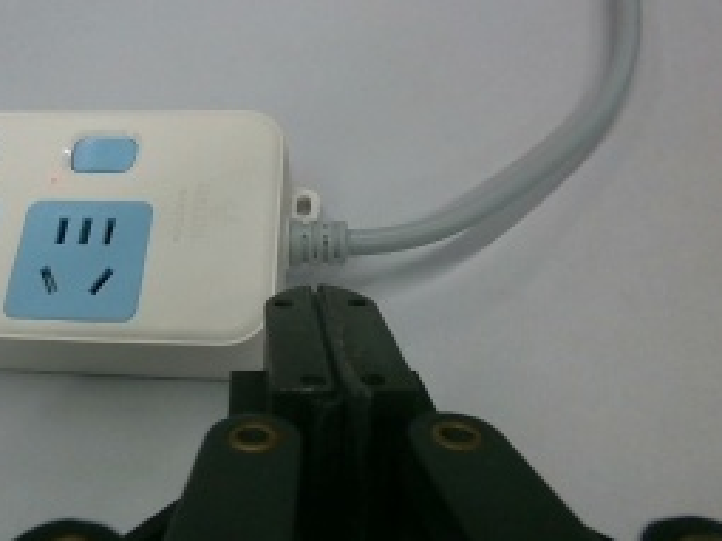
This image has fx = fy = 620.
Input: What's the z-distance of the spot at (55, 262) from the camera in centimeters?
Output: 14.7 cm.
Input: Checking: how far is the spot at (55, 262) from the spot at (125, 389) in centimeters?
Output: 4.1 cm.
Input: I'd like the distance from the camera to the spot at (125, 389). (Unit: centimeters)
Output: 16.3 cm.
Input: Does the spot at (451, 335) appear closer to the camera than the spot at (86, 352) in this picture?
Output: No.
Input: At what distance from the camera does the spot at (332, 494) appear in centimeters?
Output: 7.9 cm.
Input: Depth estimate for the spot at (386, 494), please. (Unit: centimeters)
Output: 7.8 cm.
Input: dist the spot at (386, 494) to the spot at (610, 276) in centimeters?
Output: 13.2 cm.
